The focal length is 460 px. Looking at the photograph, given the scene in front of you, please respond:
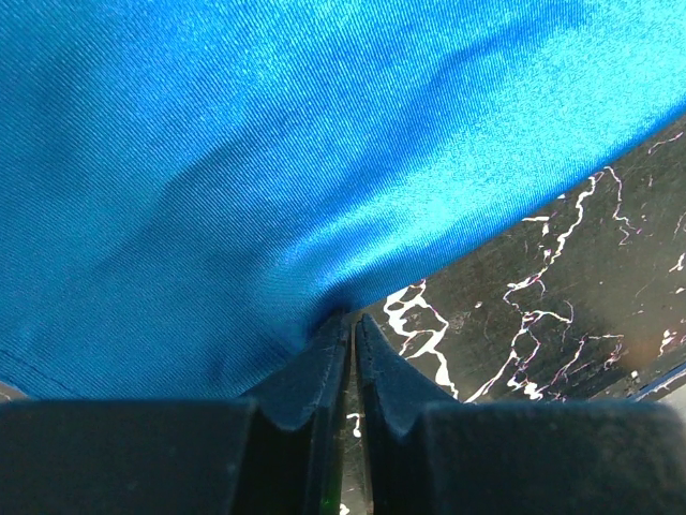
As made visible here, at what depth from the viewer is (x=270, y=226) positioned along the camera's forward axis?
11.1 cm

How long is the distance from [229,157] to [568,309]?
177 millimetres

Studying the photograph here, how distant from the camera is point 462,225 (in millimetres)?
126

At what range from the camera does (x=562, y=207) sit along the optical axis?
0.15 meters

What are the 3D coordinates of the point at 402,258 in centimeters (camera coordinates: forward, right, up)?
(12.8, 1.7, 0.0)

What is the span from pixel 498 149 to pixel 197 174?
0.07 m

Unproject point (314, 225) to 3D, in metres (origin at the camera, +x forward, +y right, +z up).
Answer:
(0.114, -0.007, 0.008)

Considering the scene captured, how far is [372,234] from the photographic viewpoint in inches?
4.77

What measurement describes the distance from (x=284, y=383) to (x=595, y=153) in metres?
0.10

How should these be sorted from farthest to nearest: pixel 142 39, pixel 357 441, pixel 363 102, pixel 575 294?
1. pixel 357 441
2. pixel 575 294
3. pixel 363 102
4. pixel 142 39

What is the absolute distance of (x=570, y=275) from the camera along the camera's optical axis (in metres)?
0.19

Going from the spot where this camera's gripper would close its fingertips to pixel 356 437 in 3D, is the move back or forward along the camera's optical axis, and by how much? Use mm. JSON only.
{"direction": "forward", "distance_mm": 69}

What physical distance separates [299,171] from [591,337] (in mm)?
211

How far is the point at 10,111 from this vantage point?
0.258 ft

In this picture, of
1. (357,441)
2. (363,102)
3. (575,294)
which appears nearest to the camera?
(363,102)

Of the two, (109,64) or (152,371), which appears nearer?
(109,64)

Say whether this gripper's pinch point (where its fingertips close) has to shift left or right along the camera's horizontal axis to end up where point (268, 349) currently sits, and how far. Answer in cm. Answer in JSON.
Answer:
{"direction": "left", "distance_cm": 2.3}

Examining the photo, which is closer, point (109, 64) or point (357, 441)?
point (109, 64)

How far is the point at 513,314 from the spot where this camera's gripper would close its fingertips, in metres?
0.08

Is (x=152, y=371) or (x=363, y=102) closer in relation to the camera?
(x=363, y=102)

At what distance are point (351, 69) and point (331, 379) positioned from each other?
0.208 feet

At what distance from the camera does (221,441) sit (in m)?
0.04

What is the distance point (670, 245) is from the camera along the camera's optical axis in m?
0.20

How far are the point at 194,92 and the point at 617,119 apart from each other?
107mm

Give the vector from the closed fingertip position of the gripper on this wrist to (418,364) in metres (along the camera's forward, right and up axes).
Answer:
(0.043, 0.029, -0.025)

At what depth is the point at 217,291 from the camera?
11.7 cm

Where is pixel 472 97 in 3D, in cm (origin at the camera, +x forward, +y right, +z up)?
(10.6, 3.0, 3.7)
